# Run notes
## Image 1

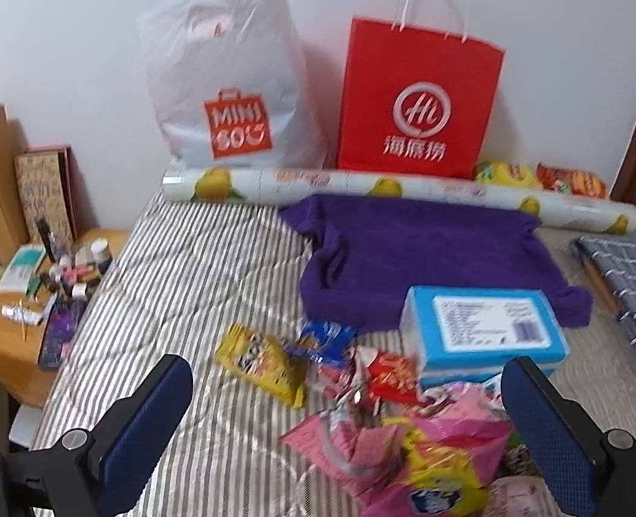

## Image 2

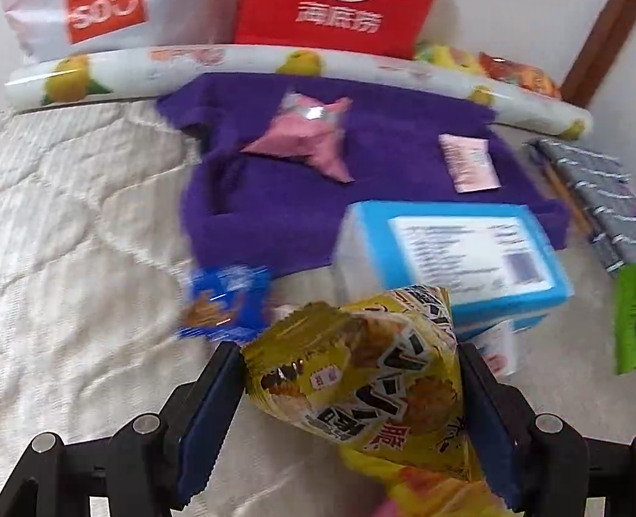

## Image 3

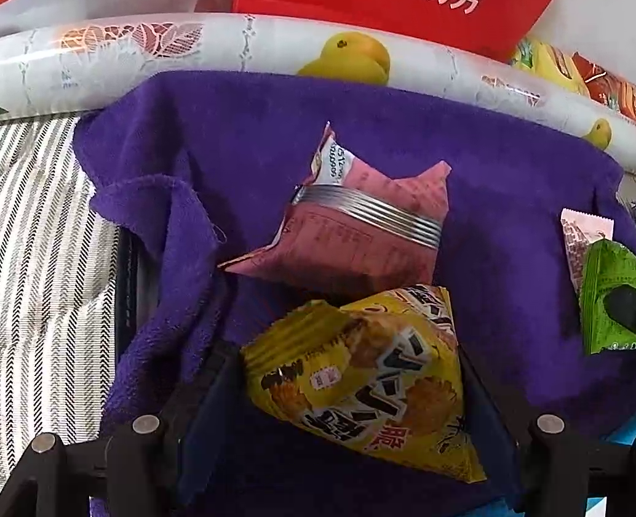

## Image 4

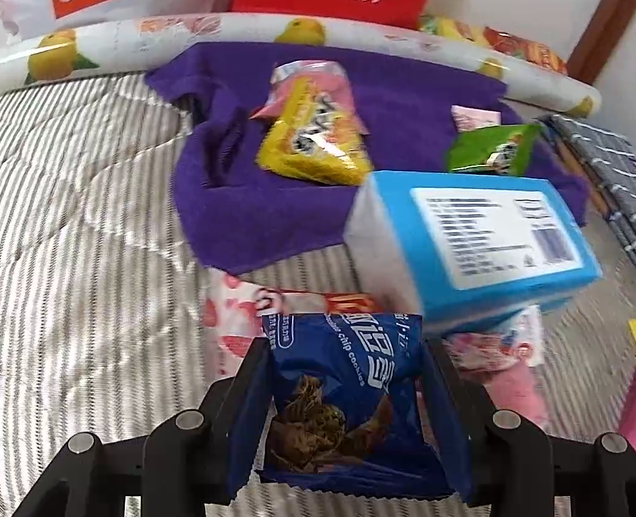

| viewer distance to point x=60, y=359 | 163 mm |
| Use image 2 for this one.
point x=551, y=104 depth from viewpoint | 489 mm |
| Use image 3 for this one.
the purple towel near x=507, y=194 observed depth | 233 mm |
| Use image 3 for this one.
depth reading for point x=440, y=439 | 92 mm |
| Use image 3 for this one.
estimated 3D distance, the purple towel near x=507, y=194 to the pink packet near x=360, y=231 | 159 mm |
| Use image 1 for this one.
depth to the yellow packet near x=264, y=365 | 312 mm |
